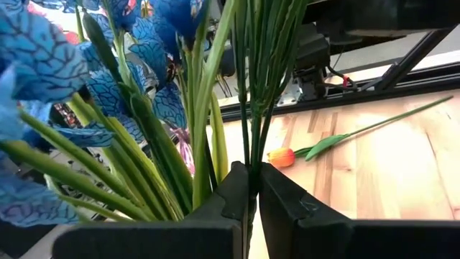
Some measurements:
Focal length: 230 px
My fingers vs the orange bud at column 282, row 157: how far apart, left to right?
7.2 cm right
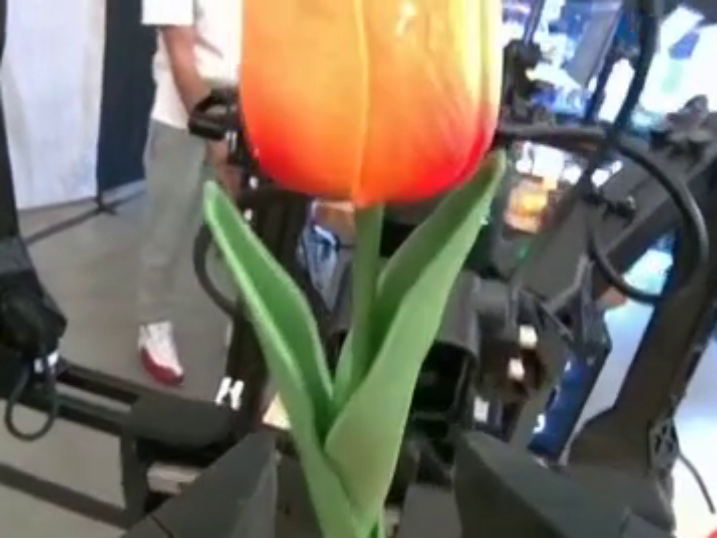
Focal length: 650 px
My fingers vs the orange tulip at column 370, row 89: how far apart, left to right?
0.3 cm left
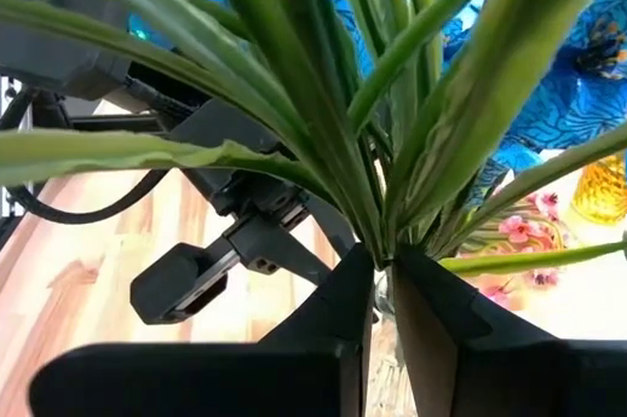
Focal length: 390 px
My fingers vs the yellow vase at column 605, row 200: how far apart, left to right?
27.7 cm right
